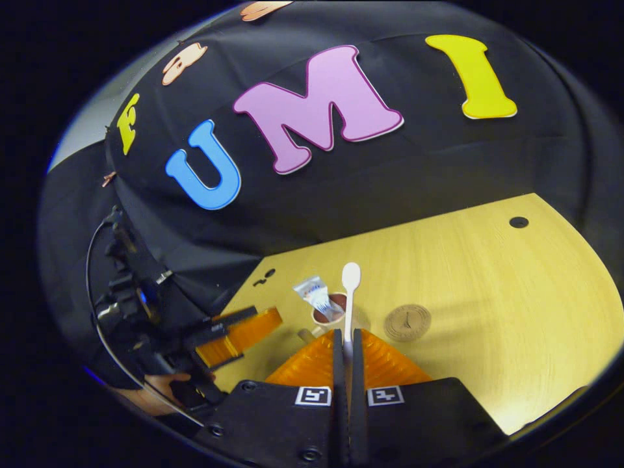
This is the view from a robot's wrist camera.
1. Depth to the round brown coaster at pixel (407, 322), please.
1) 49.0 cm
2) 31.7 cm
2)
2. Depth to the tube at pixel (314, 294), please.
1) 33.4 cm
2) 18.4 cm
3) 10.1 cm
1)
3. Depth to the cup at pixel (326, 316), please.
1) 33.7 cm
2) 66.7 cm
1)
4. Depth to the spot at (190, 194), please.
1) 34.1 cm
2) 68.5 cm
2)
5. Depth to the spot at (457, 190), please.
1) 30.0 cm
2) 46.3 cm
2)
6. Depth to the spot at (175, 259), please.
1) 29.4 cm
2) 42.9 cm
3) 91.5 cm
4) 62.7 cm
3)
